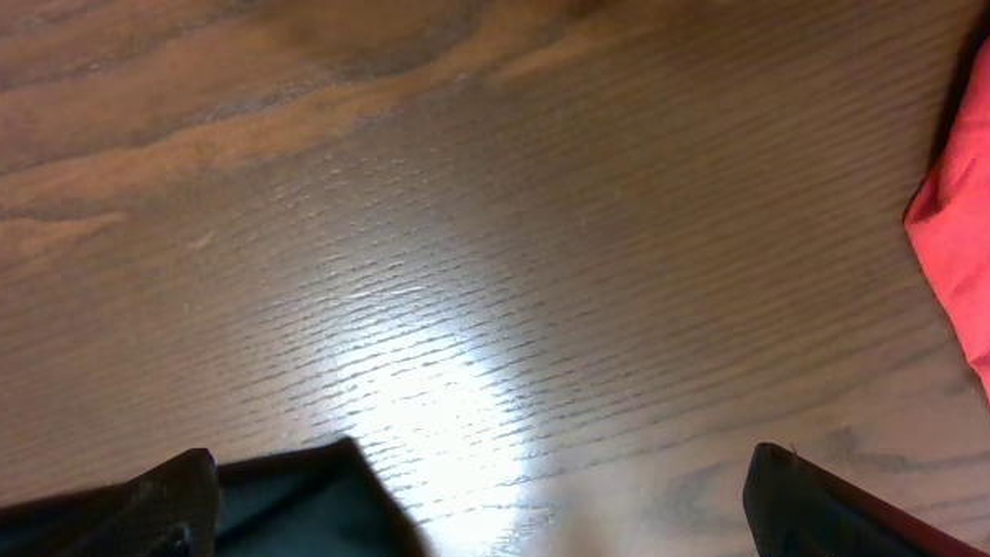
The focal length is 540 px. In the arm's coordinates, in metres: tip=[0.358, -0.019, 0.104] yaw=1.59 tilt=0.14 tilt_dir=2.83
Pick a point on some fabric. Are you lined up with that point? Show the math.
Fabric: at (956, 221)
Where the gripper would land: (465, 296)
Offset right in the image ≈ 0.181 m
Offset up in the image ≈ 0.031 m
Image right, in the arm's axes = (cos(yaw), sin(yaw)) = (cos(1.59), sin(1.59)) = (-0.019, 1.000)
Image up, in the arm's axes = (-sin(yaw), cos(yaw)) = (-1.000, -0.019)
Move = offset right × image right + offset up × image up = 0.181 × (-0.019, 1.000) + 0.031 × (-1.000, -0.019) = (-0.034, 0.180) m
Goal = tip + move = (0.358, -0.019) + (-0.034, 0.180) = (0.324, 0.161) m
Length of the move = √((-0.034)² + 0.180²) = 0.183 m
Lined up (within 0.02 m)? 0.183 ≥ 0.02, so no
